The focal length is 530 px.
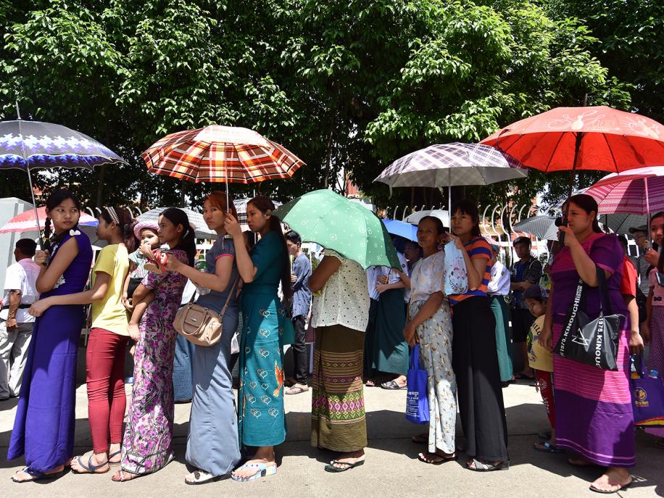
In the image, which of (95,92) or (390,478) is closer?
(390,478)

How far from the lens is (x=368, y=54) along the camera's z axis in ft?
35.4

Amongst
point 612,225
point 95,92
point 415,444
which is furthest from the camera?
point 95,92

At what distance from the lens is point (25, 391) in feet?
11.6

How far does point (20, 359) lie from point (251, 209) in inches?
154

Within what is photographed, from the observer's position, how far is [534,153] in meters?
4.39

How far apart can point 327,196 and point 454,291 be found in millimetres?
1099

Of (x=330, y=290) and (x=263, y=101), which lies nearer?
(x=330, y=290)

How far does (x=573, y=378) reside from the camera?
3646mm

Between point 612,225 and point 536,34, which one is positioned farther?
point 536,34

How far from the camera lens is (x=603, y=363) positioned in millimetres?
3321

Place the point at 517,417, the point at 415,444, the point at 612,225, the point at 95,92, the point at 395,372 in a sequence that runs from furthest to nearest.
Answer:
1. the point at 95,92
2. the point at 612,225
3. the point at 395,372
4. the point at 517,417
5. the point at 415,444

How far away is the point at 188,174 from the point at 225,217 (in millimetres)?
1171

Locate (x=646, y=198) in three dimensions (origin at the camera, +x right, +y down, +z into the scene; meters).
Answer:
(2.71, -0.43, 4.63)

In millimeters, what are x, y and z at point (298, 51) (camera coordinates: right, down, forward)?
(-671, -3926, 10504)

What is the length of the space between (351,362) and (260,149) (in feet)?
6.10

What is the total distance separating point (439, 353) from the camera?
3.81 metres

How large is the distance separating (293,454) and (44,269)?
223 centimetres

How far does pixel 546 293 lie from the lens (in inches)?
218

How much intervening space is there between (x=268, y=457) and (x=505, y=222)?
1547 centimetres

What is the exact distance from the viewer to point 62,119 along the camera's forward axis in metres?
11.2

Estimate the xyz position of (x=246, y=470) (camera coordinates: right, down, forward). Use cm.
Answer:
(-57, 148, 353)

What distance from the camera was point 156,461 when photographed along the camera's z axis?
3.61 metres
